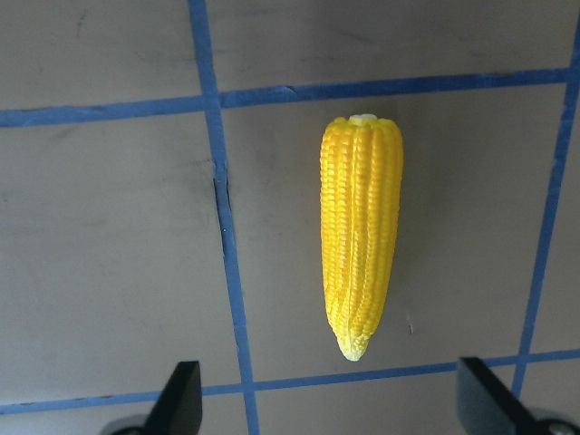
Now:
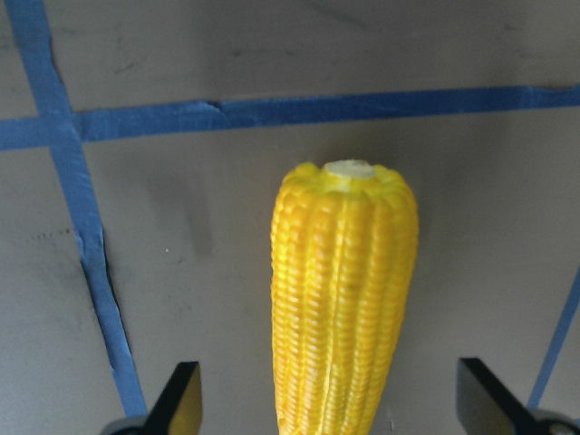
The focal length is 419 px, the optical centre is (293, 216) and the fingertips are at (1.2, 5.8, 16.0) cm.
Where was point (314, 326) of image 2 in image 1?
[343, 206]
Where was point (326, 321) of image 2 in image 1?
[349, 201]
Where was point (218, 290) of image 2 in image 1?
[289, 204]
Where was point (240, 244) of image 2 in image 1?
[303, 172]
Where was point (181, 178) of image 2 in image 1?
[271, 130]
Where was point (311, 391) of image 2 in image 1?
[343, 253]
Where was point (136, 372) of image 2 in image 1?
[237, 259]
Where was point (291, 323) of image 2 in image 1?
[330, 208]
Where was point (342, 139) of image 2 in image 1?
[363, 107]
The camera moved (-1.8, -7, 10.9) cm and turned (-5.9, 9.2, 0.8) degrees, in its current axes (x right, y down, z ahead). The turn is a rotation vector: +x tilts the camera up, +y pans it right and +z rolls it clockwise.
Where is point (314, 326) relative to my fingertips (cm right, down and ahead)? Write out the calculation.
Match in image 1: (343, 206)
Lens distortion: small
With the camera's turn undone = (343, 206) rotated by (5.9, -9.2, -0.8) degrees = (275, 162)
Shift in y = 162 - 326 = -164 px
Pixels from centre = 162 - 216 = -54 px
Depth = (focal length · move down - pixels from centre · move ahead) / shift = (419 · (-7) - (-54) · 10.9) / (-164) = (-2933 - (-588.6)) / (-164) = -2344.4 / (-164) = 14.3 cm
Right of the camera = (x - centre x) · depth / focal length = (314 - 293) · 14.3 / 419 = 0.7 cm
Down from the camera = (y - centre y) · depth / focal length = (326 - 216) · 14.3 / 419 = 3.8 cm
From the fingertips = (right, down, depth) - fingertips = (0.7, 3.8, 14.3) - (1.2, 5.8, 16.0) = (-0.5, -2.0, -1.7) cm
If I closed now, would that point be between the fingertips? no
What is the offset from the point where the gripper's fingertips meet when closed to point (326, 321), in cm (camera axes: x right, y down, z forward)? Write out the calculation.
Match in image 1: (349, 201)
Lens distortion: small
With the camera's turn undone = (349, 201) rotated by (5.9, -9.2, -0.8) degrees = (281, 157)
Shift in y = 157 - 321 = -164 px
Pixels from centre = 157 - 216 = -59 px
Depth = (focal length · move down - pixels from centre · move ahead) / shift = (419 · (-7) - (-59) · 10.9) / (-164) = (-2933 - (-643.1)) / (-164) = -2289.9 / (-164) = 14.0 cm
Right of the camera = (x - centre x) · depth / focal length = (326 - 293) · 14.0 / 419 = 1.1 cm
Down from the camera = (y - centre y) · depth / focal length = (321 - 216) · 14.0 / 419 = 3.5 cm
From the fingertips = (right, down, depth) - fingertips = (1.1, 3.5, 14.0) - (1.2, 5.8, 16.0) = (-0.1, -2.3, -2.0) cm
If I closed now, would that point be between the fingertips? no
